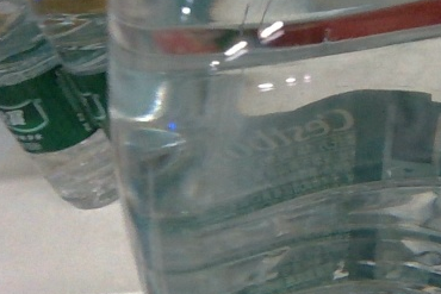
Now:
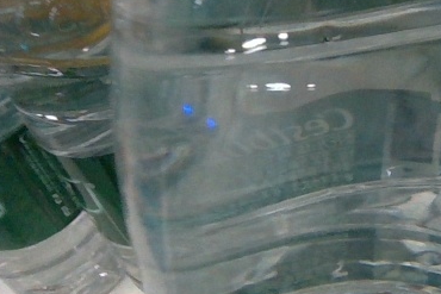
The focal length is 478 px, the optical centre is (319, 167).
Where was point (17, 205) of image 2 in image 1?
[56, 118]
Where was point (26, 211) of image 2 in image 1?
[62, 123]
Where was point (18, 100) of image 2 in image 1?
[53, 42]
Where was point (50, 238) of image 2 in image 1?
[78, 146]
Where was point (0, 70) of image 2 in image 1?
[43, 24]
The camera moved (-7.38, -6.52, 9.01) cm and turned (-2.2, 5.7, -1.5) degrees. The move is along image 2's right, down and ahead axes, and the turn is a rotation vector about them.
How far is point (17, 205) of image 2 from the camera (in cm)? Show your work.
Same point in image 1: (56, 118)
Lens distortion: small
With the camera's turn undone = (56, 118) rotated by (2.2, -5.7, 1.5) degrees = (-10, 88)
Disparity in y = 88 − 205 = -117 px
Pixels from centre = 88 − 167 = -79 px
Depth = (focal length × move down − pixels from centre × move ahead) ÷ disparity = (478 × (-6.52) − (-79) × 9.01) ÷ (-117) = (-3116.56 − (-711.79)) ÷ (-117) = -2404.77 ÷ (-117) = 20.6 cm
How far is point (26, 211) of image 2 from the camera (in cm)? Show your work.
Same point in image 1: (62, 123)
Lens distortion: small
With the camera's turn undone = (62, 123) rotated by (2.2, -5.7, 1.5) degrees = (-3, 93)
Disparity in y = 93 − 211 = -118 px
Pixels from centre = 93 − 167 = -74 px
Depth = (focal length × move down − pixels from centre × move ahead) ÷ disparity = (478 × (-6.52) − (-74) × 9.01) ÷ (-118) = (-3116.56 − (-666.74)) ÷ (-118) = -2449.82 ÷ (-118) = 20.8 cm
